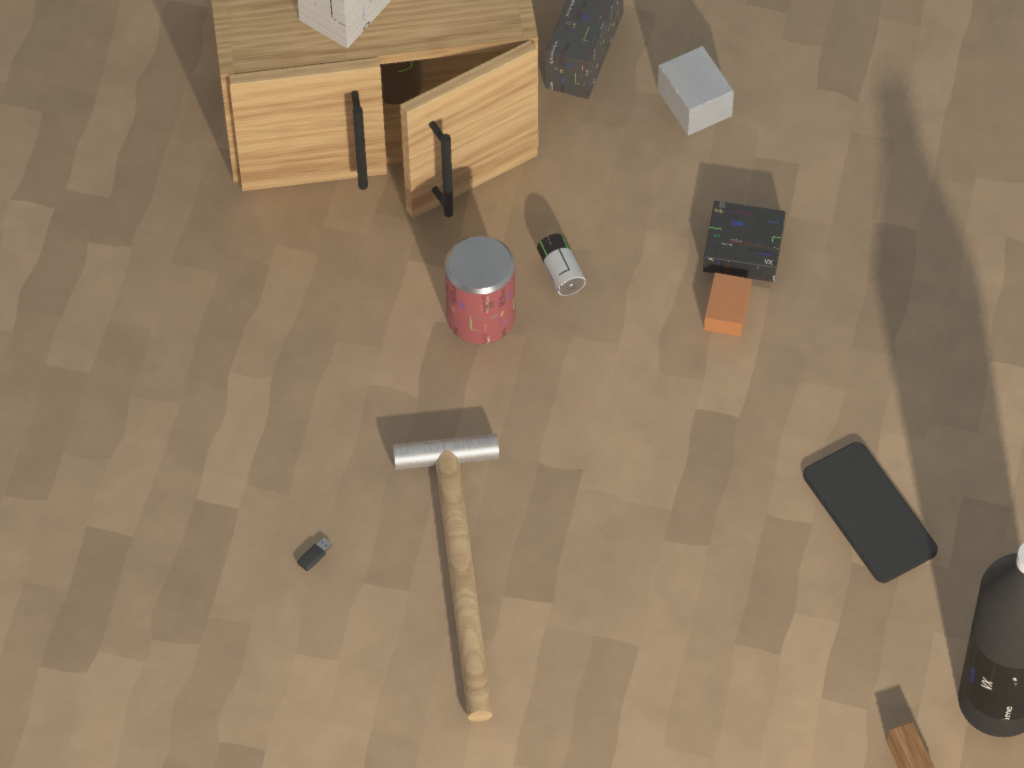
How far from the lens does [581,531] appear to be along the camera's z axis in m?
4.069

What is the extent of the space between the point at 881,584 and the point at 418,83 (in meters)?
0.781

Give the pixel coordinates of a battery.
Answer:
(561, 264)

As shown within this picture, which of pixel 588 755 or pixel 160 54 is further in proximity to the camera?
pixel 160 54

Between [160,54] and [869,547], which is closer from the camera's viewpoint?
[869,547]

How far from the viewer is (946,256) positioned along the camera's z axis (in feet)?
13.912

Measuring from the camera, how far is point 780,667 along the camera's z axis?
13.079ft

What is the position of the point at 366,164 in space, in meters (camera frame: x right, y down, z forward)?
(-0.158, -0.238, 4.220)

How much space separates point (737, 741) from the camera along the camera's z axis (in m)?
3.944

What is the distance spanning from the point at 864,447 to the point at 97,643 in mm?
831

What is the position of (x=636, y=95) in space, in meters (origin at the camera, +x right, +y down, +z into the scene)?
(0.140, -0.323, 4.353)

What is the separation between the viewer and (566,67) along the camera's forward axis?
431.0cm

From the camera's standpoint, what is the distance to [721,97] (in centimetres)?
429.3

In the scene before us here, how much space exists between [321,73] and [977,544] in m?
0.851

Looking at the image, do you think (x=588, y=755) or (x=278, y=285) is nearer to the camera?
(x=588, y=755)

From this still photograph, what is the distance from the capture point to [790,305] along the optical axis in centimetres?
421.0

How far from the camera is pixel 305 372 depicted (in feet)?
13.685

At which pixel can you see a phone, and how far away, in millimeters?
(870,512), 4069 millimeters

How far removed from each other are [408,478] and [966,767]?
661 mm
